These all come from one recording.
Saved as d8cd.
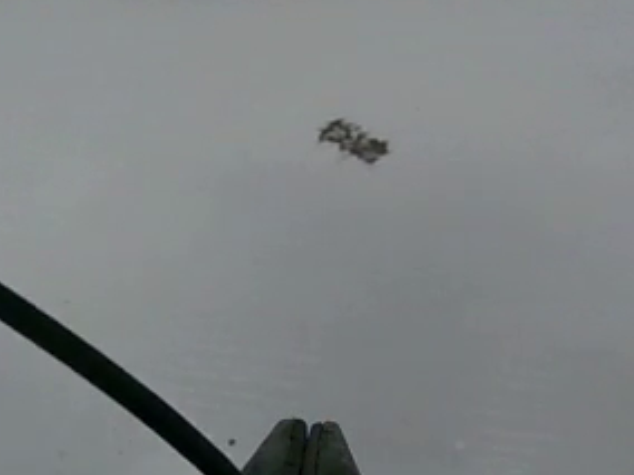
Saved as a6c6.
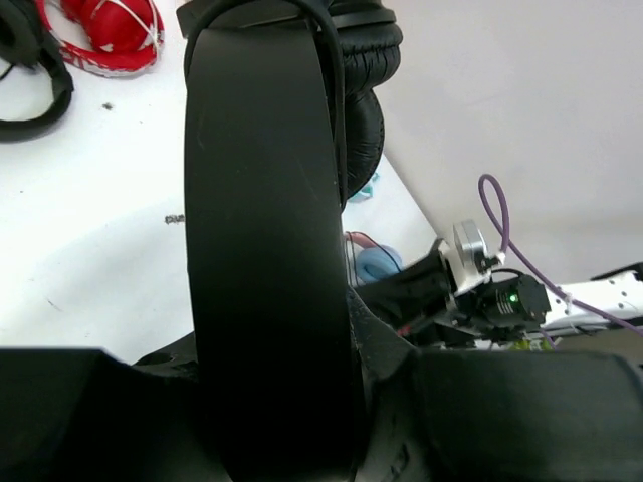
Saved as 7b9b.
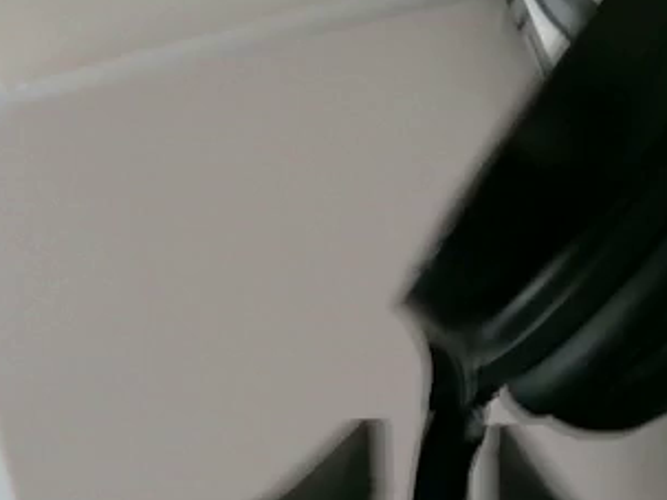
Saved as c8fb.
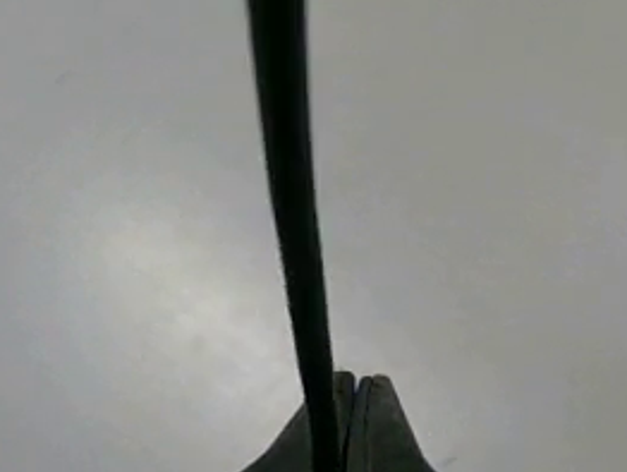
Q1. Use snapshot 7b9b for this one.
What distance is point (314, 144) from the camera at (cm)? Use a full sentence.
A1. From where the picture was taken, point (314, 144) is about 84.8cm away.

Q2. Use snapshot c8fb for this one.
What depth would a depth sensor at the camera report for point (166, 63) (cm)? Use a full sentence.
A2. Looking through the camera, point (166, 63) is about 31.4cm away.

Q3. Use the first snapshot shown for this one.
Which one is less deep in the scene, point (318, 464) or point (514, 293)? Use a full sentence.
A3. Point (318, 464) and point (514, 293) differ in depth, and the closer of them is point (318, 464).

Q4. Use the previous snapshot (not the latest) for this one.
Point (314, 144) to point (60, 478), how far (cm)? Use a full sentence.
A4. A straight line from point (314, 144) to point (60, 478) would be 37.3cm long.

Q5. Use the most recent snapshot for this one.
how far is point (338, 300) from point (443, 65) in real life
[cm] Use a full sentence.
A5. The segment joining point (443, 65) and point (338, 300) has a length of 8.4cm.

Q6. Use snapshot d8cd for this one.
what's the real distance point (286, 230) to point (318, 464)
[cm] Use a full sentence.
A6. The segment joining point (286, 230) and point (318, 464) has a length of 19.9cm.

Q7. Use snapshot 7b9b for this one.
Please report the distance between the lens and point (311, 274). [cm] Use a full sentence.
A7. Point (311, 274) sits 80.7cm from the camera.

